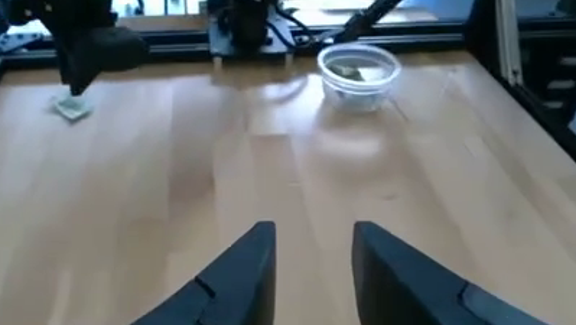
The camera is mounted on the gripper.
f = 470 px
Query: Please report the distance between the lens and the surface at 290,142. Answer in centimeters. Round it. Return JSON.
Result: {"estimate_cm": 57}
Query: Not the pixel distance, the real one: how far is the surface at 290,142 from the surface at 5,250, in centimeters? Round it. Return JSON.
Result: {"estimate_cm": 32}
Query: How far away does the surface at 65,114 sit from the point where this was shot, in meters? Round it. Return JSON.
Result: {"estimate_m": 0.58}
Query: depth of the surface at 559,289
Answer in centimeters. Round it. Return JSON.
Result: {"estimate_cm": 42}
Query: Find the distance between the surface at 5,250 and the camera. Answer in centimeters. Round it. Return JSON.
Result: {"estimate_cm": 42}
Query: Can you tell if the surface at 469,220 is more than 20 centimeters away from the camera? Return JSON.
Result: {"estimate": true}
